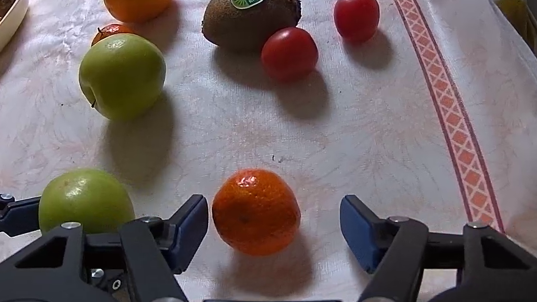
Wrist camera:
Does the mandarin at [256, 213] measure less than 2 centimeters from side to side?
No
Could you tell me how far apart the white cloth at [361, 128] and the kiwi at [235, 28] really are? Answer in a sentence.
My estimate is 9.6 centimeters.
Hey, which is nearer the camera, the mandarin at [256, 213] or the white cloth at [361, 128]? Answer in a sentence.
The nearer one is the mandarin.
